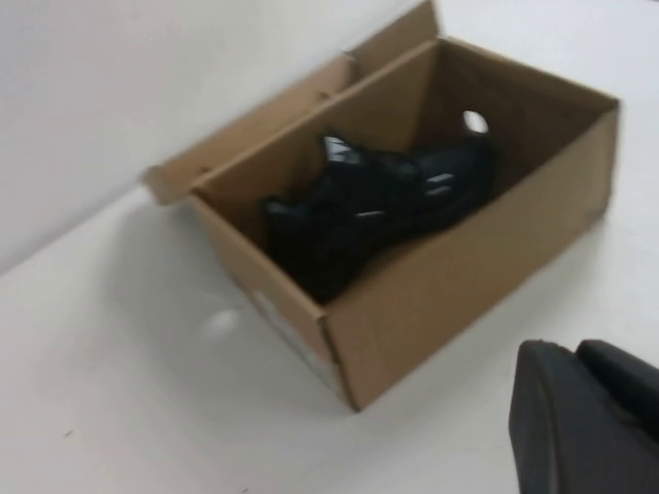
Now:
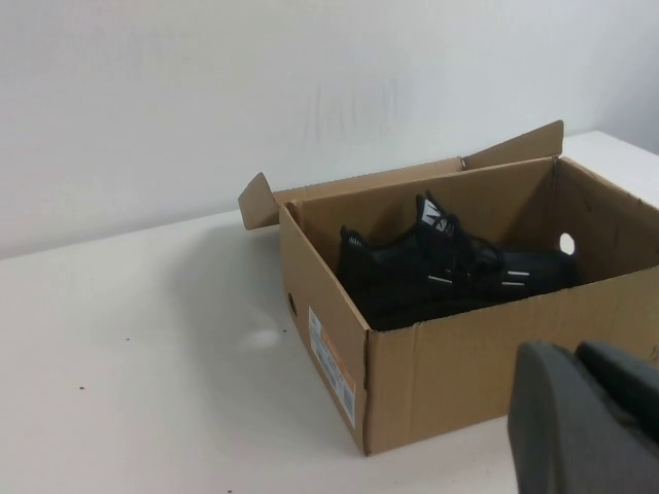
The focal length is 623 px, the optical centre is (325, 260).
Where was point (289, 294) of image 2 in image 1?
[232, 273]
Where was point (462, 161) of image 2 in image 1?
[350, 55]
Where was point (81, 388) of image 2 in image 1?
[68, 434]
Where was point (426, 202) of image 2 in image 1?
[330, 139]
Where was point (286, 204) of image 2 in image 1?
[195, 190]
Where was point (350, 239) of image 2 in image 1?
[270, 207]
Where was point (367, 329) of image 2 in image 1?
[320, 316]
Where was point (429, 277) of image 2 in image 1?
[357, 214]
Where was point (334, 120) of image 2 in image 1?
[204, 58]
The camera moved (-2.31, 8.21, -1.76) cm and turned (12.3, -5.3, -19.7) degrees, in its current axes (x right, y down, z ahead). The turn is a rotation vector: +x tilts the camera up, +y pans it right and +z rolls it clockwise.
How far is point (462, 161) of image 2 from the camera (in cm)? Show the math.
Match in image 1: (350, 55)
Lens distortion: small
Corrected for the turn = (350, 55) rotated by (-12.3, 5.3, 19.7) degrees = (448, 221)
Parallax in y = 221 - 161 = 60 px
Pixels from centre = 221 - 260 = -39 px
Depth = (focal length × move down - pixels from centre × move ahead) / parallax = (623 × 8.21 - (-39) × (-1.76)) / 60 = (5114.83 - 68.64) / 60 = 5046.19 / 60 = 84.1 cm
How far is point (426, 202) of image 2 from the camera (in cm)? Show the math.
Match in image 1: (330, 139)
Lens distortion: small
Corrected for the turn = (330, 139) rotated by (-12.3, 5.3, 19.7) degrees = (404, 290)
Parallax in y = 290 - 202 = 88 px
Pixels from centre = 290 - 260 = 30 px
Depth = (focal length × move down - pixels from centre × move ahead) / parallax = (623 × 8.21 - 30 × (-1.76)) / 88 = (5114.83 - (-52.8)) / 88 = 5167.63 / 88 = 58.7 cm
